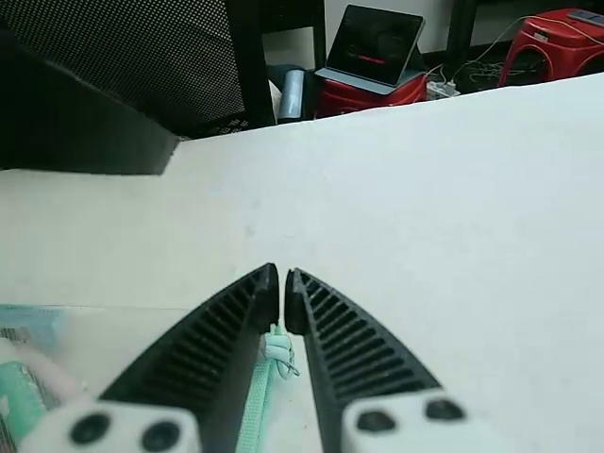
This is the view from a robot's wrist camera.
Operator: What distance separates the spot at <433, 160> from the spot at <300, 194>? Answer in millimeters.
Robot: 123
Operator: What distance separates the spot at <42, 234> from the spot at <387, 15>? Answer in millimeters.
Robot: 926
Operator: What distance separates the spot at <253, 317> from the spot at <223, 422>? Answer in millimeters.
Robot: 32
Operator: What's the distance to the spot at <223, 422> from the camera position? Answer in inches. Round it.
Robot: 4
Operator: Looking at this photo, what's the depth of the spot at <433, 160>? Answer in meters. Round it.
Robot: 0.38
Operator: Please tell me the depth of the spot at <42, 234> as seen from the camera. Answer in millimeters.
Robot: 361
